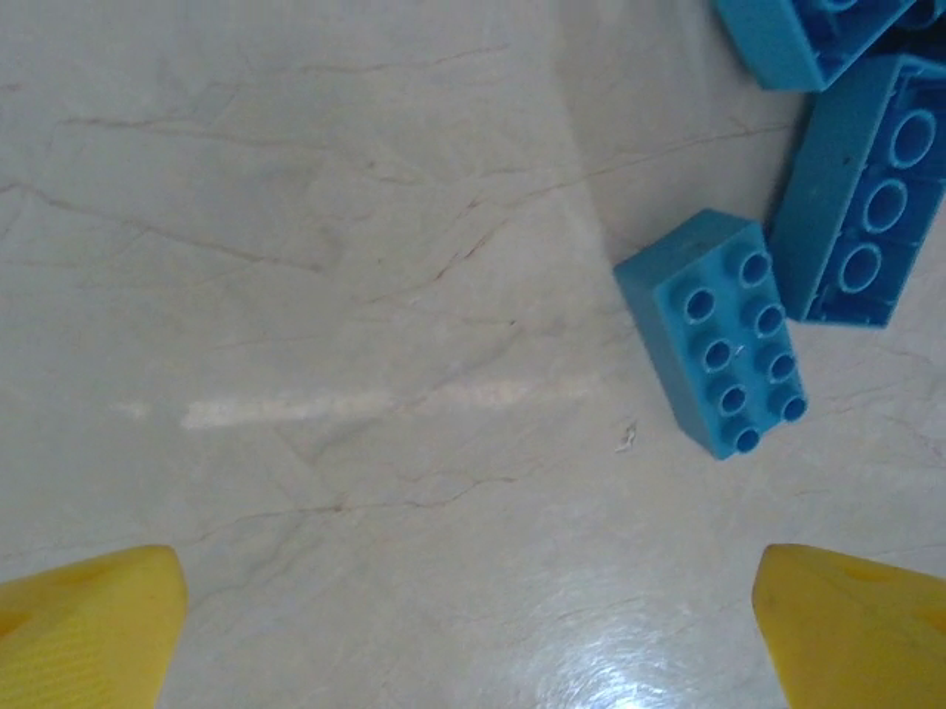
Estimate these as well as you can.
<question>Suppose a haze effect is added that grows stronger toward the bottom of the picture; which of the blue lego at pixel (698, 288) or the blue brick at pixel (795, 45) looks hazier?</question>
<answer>the blue lego</answer>
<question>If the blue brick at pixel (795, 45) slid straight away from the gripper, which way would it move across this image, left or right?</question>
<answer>right</answer>
